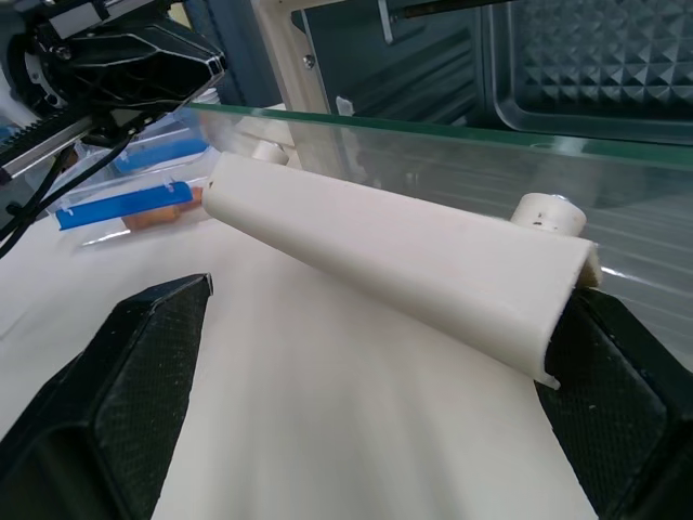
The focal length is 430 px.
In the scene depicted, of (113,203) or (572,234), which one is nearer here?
(572,234)

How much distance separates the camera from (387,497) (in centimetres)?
18.0

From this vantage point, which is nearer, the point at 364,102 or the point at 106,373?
the point at 106,373

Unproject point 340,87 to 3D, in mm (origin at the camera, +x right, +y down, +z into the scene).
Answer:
(1, -104, 260)

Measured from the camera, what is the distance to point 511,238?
0.260ft

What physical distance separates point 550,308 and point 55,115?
0.631ft

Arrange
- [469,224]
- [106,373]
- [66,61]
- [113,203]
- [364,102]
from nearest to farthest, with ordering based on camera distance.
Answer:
[106,373] → [469,224] → [66,61] → [364,102] → [113,203]

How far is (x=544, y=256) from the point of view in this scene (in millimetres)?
73

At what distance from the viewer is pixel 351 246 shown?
4.04 inches

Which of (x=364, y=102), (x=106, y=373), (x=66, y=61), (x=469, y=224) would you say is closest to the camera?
(x=106, y=373)

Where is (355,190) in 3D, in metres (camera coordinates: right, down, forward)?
(0.004, -0.017, 0.111)

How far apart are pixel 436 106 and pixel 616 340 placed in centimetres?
30.0

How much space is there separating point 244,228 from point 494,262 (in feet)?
0.28

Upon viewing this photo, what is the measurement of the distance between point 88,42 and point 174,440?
0.524 feet

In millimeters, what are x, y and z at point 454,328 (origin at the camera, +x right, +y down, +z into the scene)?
(22, 14, 82)

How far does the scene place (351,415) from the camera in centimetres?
21.7

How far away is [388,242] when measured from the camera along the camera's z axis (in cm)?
9.6

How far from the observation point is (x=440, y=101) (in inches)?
13.14

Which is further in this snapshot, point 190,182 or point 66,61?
point 190,182

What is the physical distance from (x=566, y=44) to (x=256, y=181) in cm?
29.3

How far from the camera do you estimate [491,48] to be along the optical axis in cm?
33.7

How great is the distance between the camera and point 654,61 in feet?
0.91

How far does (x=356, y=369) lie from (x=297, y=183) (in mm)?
144
